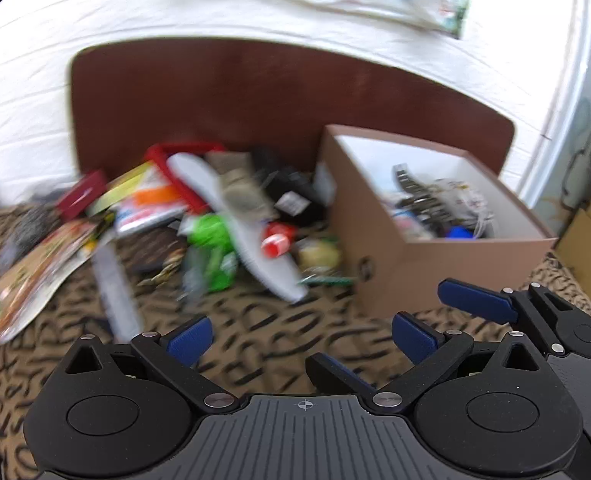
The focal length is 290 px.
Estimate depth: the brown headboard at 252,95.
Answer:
I'd estimate 37.6 cm.
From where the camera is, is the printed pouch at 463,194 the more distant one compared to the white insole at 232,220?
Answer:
yes
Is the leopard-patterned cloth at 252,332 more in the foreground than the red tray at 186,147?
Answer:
yes
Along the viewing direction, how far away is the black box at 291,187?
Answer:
About 35.7 cm.
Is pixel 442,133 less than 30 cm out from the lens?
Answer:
no
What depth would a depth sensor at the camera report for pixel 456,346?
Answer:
Roughly 8.0 cm from the viewpoint.
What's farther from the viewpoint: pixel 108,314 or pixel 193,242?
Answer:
Pixel 193,242 is further.
